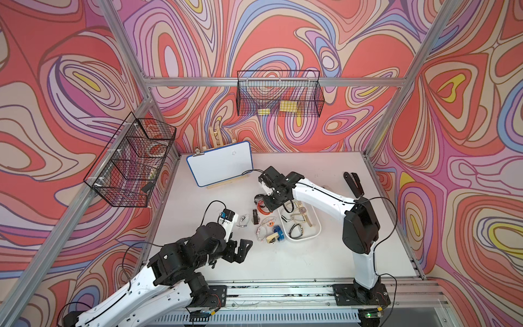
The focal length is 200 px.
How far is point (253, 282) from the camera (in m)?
0.804
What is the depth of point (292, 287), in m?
0.781
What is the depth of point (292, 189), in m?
0.619
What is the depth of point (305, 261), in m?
0.834
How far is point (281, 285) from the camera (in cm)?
78.7
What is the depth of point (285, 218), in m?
0.939
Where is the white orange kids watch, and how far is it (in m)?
(271, 223), 0.919 m
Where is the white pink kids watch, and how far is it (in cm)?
(260, 232), 90.5 cm
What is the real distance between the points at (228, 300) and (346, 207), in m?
0.567
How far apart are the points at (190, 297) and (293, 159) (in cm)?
89.9
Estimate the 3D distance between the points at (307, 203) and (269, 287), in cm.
40.6
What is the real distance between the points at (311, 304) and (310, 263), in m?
0.144
